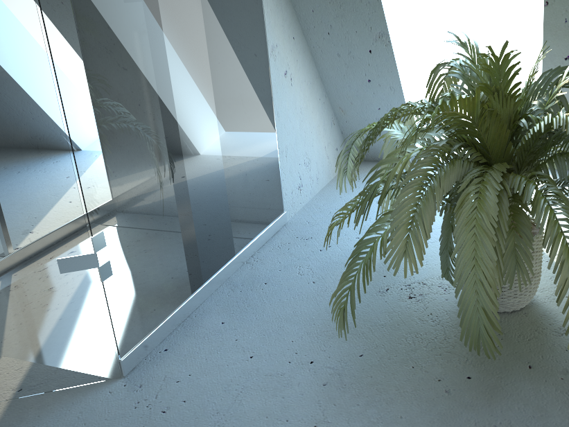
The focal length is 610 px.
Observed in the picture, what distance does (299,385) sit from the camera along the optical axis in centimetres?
176

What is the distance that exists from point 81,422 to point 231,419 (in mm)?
418

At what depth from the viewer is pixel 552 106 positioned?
182cm

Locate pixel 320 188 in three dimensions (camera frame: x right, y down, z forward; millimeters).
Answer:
(195, -133, 3308)

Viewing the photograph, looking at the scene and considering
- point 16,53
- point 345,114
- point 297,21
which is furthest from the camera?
point 345,114

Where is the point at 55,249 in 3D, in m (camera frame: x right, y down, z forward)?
(-0.63, 0.10, 1.71)

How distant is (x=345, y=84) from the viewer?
318 centimetres

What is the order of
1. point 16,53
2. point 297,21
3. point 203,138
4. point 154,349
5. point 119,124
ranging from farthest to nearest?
point 297,21 > point 203,138 > point 154,349 > point 119,124 > point 16,53

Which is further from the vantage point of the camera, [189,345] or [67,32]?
[189,345]

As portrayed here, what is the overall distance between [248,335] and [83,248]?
24.4 inches

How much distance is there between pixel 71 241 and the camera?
172 centimetres

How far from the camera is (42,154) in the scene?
1.62 meters

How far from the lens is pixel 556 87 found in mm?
1824

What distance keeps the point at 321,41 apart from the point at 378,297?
54.6 inches

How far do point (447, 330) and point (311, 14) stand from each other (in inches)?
63.8

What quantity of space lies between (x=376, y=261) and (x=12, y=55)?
1500 mm

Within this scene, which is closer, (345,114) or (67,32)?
(67,32)

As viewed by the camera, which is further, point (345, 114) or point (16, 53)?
point (345, 114)

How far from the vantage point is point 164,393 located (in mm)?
1797

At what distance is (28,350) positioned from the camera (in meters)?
1.80

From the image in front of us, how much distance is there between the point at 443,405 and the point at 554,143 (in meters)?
0.79

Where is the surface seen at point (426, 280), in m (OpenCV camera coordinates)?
(0.53, 0.25, 2.27)

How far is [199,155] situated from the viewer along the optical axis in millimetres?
2193
